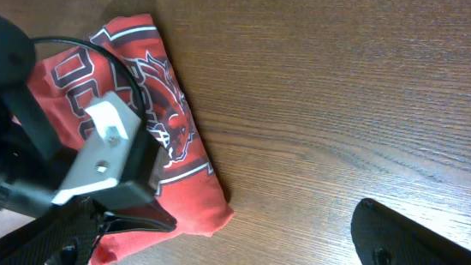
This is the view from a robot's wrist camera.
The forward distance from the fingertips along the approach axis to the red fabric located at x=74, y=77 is 18.1 cm.
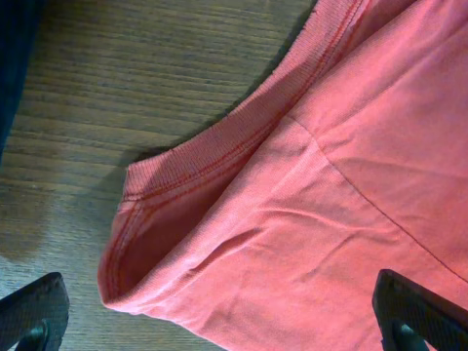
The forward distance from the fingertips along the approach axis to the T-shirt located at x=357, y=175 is 7.7 cm.
